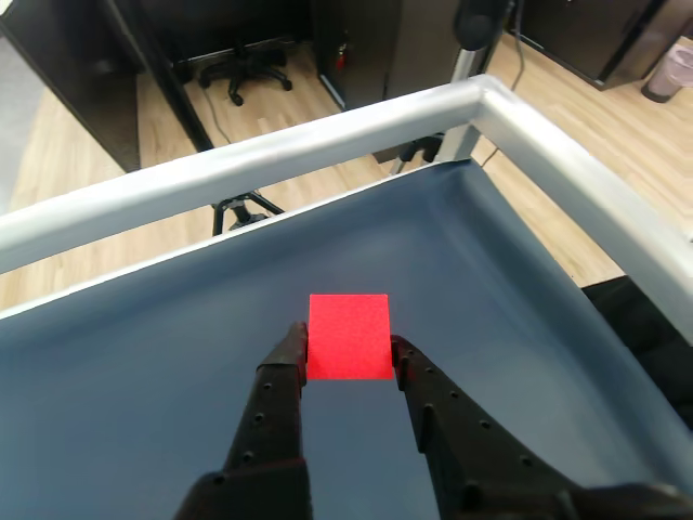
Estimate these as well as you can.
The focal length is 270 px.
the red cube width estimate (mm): 38
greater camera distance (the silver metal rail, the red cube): silver metal rail
